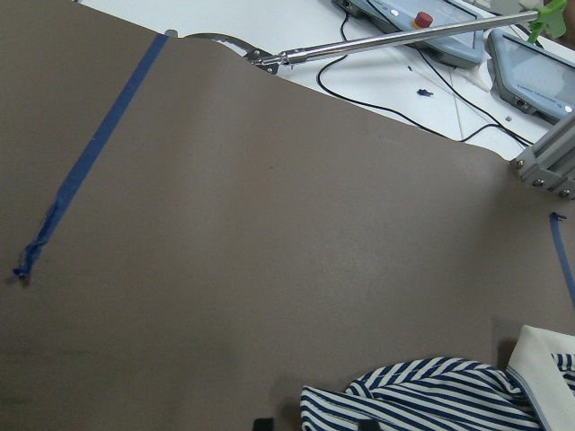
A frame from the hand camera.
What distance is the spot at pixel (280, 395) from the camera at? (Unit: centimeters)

23.1 cm.

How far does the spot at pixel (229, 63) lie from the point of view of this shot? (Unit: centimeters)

38.1 cm.

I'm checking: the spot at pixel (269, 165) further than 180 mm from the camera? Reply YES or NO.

YES.

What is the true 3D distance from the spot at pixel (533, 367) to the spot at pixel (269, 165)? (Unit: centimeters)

23.4 cm.

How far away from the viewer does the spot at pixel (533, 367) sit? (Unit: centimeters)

28.1 cm.

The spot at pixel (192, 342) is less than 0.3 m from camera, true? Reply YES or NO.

YES.

